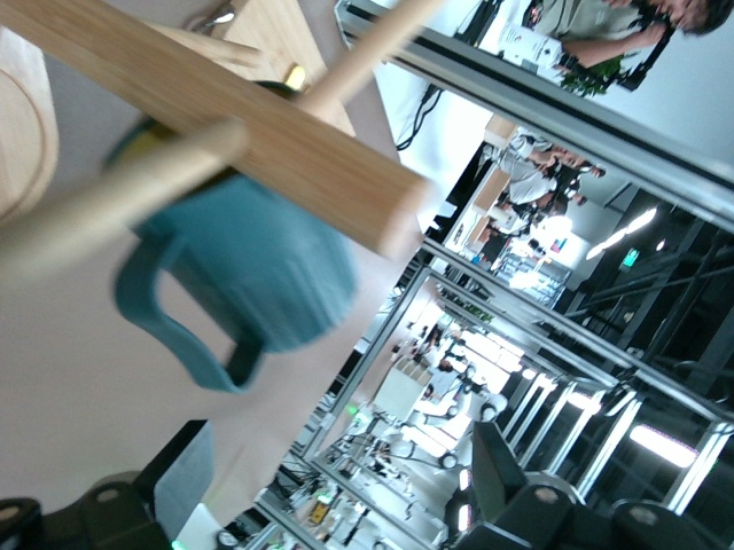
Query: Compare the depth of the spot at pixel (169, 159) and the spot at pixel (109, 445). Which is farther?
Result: spot at pixel (109, 445)
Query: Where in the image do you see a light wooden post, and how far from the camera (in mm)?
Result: (228, 127), 114 mm
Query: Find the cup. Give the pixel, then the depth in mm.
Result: (248, 275), 154 mm
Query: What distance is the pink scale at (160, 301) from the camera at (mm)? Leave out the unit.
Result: not found
